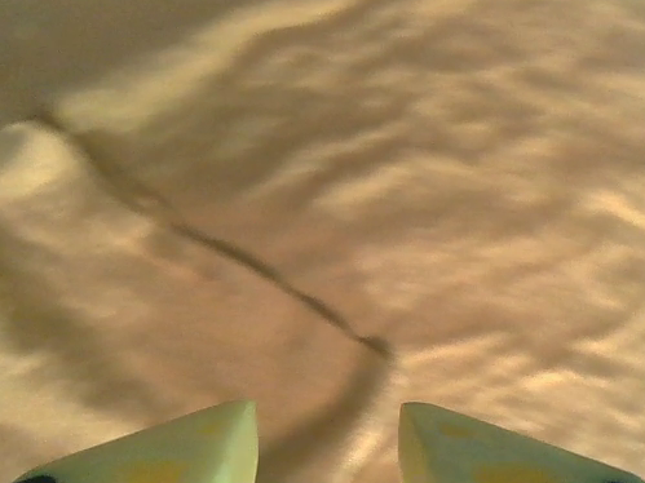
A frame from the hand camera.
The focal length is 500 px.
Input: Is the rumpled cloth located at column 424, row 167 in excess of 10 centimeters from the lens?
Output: yes
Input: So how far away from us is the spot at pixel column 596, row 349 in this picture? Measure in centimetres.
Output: around 19.6 centimeters
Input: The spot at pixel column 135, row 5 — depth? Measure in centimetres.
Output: around 17.6 centimeters
